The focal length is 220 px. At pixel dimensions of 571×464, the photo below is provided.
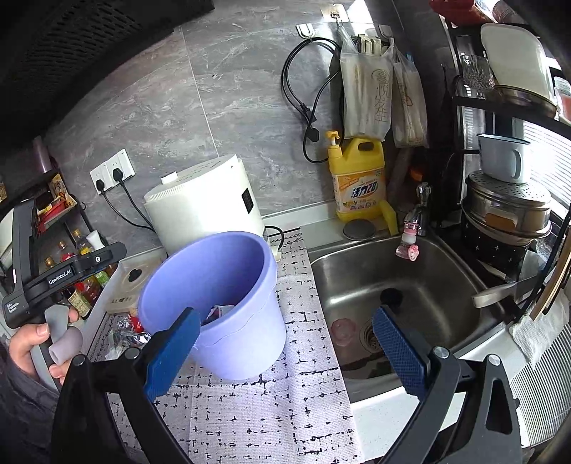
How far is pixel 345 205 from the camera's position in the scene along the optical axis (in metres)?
0.533

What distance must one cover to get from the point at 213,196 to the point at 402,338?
1.091 ft

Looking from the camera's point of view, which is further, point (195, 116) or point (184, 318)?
point (195, 116)

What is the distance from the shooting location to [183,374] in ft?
1.007

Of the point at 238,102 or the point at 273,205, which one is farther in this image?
the point at 273,205

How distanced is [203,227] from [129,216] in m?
0.417

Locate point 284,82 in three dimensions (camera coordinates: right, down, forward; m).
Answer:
(-0.002, -0.387, 0.419)

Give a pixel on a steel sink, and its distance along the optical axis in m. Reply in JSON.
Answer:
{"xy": [389, 285], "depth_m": 0.525}

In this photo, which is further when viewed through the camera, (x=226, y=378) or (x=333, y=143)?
(x=333, y=143)

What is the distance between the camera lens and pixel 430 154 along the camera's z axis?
42.9 cm

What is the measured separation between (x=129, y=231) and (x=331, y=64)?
77.3cm

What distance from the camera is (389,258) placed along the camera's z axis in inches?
19.94

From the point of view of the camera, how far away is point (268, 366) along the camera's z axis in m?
0.285

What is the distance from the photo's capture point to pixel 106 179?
47.9cm

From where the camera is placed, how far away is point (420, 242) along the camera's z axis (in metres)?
0.458

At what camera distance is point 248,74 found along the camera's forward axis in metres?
0.403

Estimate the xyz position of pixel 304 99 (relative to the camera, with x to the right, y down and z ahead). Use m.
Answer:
(0.047, -0.351, 0.447)

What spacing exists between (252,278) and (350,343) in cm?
28.2

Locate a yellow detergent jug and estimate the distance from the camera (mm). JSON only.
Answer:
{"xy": [359, 182], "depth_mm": 493}
